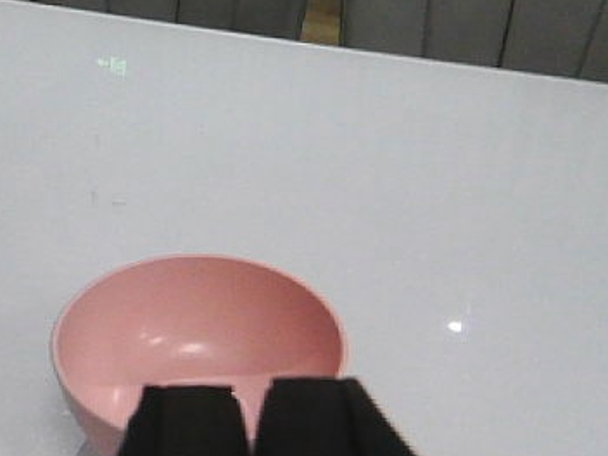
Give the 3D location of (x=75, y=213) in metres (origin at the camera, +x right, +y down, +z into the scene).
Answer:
(-0.159, -0.010, 0.580)

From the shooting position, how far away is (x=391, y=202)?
2.081 feet

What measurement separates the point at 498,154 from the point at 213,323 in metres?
0.361

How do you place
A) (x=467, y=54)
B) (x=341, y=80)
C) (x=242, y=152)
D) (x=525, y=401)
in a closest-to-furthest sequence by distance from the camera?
1. (x=525, y=401)
2. (x=242, y=152)
3. (x=341, y=80)
4. (x=467, y=54)

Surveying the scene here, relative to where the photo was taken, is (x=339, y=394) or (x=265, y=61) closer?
(x=339, y=394)

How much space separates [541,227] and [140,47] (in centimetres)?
45.7

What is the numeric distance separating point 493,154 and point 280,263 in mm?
254

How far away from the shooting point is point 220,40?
90.5cm

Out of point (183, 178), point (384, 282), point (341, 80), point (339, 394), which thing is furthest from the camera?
point (341, 80)

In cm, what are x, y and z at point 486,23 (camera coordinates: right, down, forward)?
(26.9, -30.4, 129.0)

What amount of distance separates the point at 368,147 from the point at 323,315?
31.6 cm

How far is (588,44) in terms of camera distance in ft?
4.056

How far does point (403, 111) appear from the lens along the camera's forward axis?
782mm

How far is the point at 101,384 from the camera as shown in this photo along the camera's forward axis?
404mm

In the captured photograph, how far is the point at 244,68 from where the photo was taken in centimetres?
84.1

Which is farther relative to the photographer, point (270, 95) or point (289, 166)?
point (270, 95)

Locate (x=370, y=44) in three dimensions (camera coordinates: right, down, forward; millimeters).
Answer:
(97, -269, 1254)

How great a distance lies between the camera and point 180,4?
1418 millimetres

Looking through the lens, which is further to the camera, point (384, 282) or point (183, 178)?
point (183, 178)

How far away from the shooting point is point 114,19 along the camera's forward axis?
3.079 feet

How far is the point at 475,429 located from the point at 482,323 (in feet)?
0.299

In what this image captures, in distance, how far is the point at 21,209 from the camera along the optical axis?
0.575 meters

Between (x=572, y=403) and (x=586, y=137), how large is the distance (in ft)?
1.183
